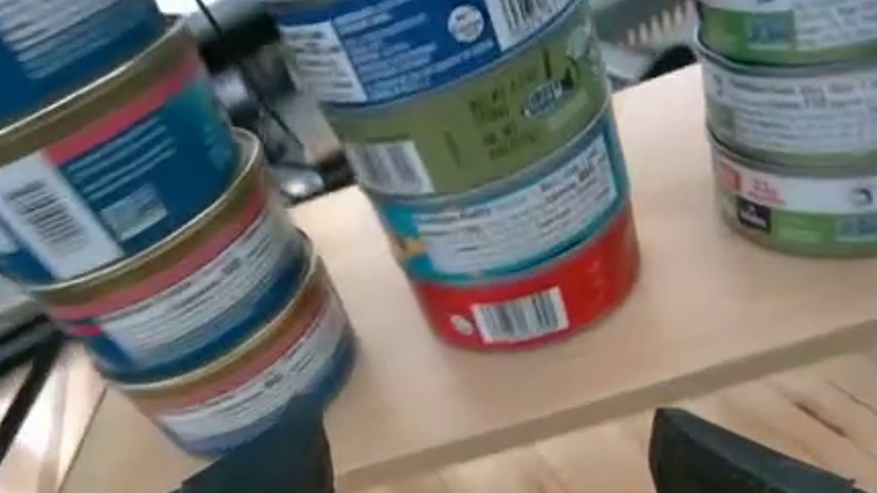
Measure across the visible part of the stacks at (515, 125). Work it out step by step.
Actual size ≈ 7.6 cm
Opposite edges: (350, 161), (610, 106)
Apparent size = √((610 - 350)² + (161 - 106)²) = 266 px
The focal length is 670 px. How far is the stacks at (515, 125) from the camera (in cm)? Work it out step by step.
Distance from the camera = focal length × actual size / apparent size = 670 × 7.6 / 266 = 19.1 cm
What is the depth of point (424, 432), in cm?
21.4
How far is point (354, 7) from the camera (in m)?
0.154
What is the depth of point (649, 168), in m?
0.283
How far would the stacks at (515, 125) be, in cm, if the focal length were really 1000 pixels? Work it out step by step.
Distance from the camera = focal length × actual size / apparent size = 1000 × 7.6 / 266 = 28.6 cm
